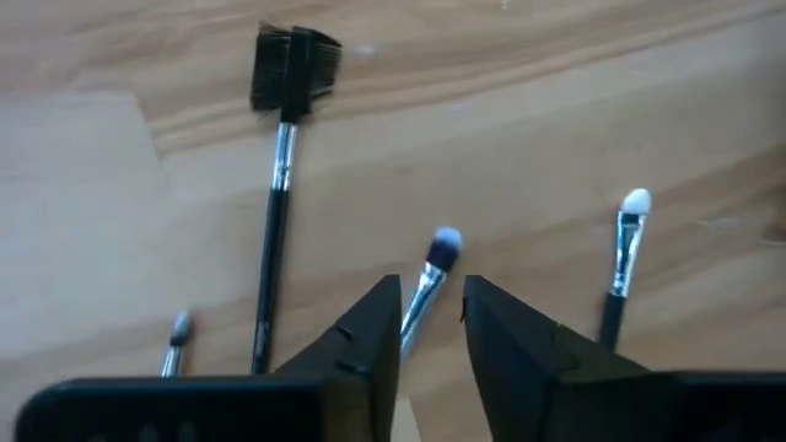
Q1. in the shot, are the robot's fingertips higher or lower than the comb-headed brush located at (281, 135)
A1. lower

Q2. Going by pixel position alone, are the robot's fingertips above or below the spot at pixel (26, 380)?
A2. above

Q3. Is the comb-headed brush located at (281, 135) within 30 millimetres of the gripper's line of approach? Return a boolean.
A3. false

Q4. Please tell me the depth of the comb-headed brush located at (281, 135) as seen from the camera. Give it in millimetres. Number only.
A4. 128

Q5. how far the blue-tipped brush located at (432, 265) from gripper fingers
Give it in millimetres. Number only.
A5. 32

